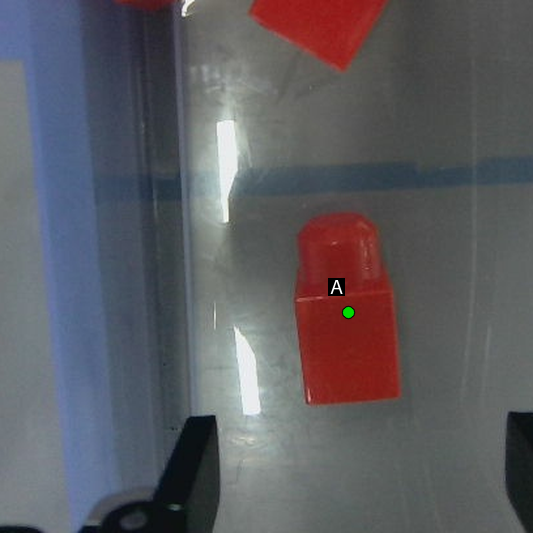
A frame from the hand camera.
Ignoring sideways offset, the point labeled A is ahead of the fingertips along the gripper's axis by 0.03 m.
